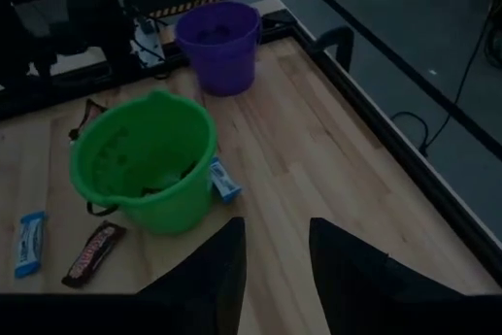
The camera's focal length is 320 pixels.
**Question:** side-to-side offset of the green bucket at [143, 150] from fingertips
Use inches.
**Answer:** Approximately 6.3 inches left.

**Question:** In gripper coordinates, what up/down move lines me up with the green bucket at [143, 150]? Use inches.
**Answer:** You'd move 2.6 inches down.

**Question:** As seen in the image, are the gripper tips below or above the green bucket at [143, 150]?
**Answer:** In the image, the gripper tips are below the green bucket at [143, 150].

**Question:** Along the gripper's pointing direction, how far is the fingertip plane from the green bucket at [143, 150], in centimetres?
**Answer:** 32.9 centimetres from the fingertips.

